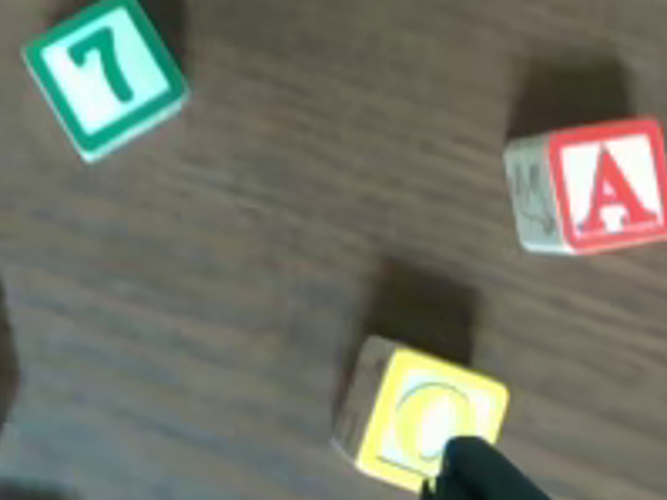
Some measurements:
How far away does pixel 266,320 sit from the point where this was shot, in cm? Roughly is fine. 29 centimeters
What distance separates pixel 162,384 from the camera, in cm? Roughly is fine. 28 centimeters
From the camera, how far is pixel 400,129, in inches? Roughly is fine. 12 inches
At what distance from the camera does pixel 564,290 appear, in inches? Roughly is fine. 12 inches
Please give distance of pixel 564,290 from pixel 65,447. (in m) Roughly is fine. 0.14 meters
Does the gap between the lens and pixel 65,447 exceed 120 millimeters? yes
